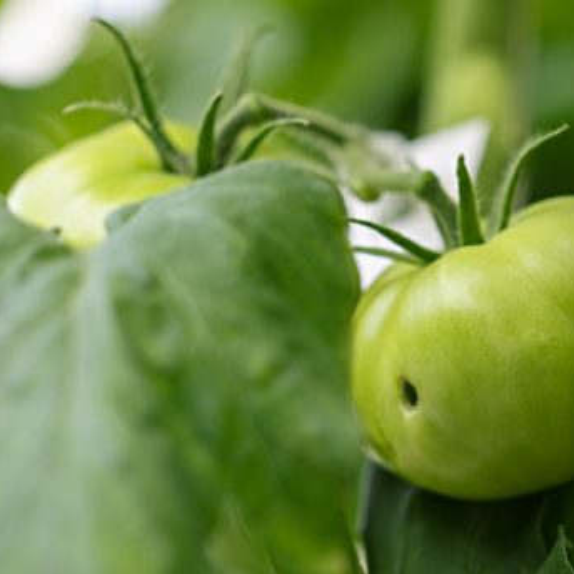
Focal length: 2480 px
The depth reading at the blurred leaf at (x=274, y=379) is 39.6cm.
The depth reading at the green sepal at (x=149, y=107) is 47.8cm.
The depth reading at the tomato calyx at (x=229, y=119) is 49.9cm.
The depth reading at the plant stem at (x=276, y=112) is 51.0cm.
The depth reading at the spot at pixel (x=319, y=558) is 39.7cm.
